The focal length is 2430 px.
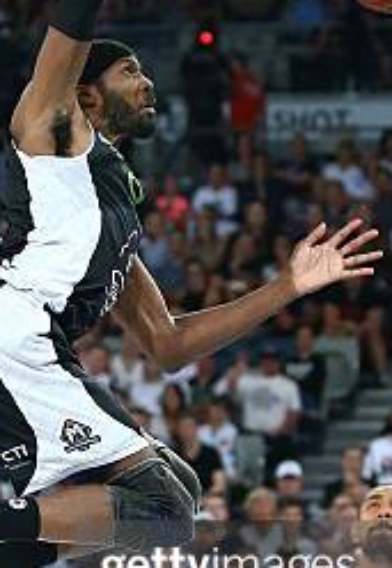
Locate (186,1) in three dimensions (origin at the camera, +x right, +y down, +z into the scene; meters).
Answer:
(-0.09, -2.80, 24.14)

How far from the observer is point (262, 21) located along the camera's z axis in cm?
2334

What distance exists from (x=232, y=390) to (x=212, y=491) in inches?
71.7

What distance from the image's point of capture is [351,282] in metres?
17.8

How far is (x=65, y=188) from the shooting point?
743 cm

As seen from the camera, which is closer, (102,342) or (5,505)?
(5,505)

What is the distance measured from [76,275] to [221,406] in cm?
891

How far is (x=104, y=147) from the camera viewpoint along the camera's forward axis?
24.8 feet

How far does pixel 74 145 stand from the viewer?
7.37 m

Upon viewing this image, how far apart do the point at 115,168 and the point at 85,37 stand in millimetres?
596

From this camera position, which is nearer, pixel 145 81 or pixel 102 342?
pixel 145 81

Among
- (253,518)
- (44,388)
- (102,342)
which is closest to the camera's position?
(44,388)

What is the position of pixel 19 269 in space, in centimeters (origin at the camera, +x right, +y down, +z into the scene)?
(-55, -5, 757)

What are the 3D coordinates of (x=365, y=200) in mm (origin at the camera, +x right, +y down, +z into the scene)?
(1332, -656, 19108)

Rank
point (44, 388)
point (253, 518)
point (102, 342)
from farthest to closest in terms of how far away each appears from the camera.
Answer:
point (102, 342), point (253, 518), point (44, 388)

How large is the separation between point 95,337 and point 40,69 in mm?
11149

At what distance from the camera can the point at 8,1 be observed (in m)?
24.7

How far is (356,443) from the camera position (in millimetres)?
17053

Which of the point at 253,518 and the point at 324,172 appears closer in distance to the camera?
the point at 253,518

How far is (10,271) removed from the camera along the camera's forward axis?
7.60m

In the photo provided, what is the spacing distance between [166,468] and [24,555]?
0.52 meters

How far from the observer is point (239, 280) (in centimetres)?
1781

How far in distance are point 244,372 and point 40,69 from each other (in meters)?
9.79
